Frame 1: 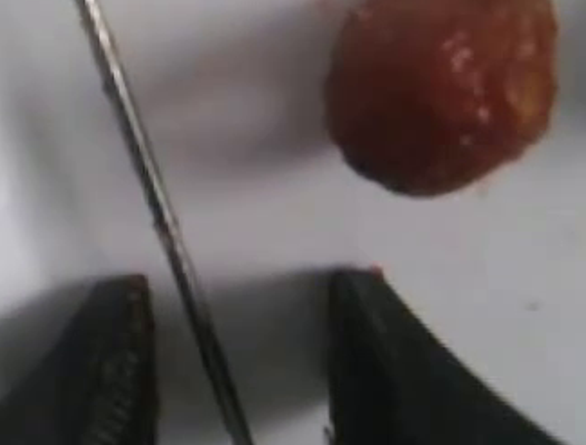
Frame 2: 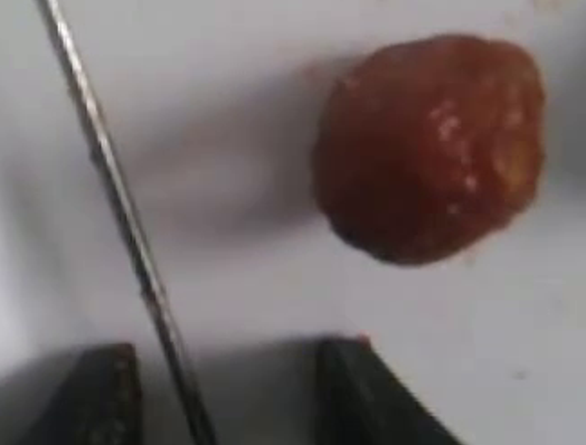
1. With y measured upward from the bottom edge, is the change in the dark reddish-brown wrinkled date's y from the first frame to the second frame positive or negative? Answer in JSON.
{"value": "negative"}
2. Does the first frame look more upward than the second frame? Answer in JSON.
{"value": "no"}
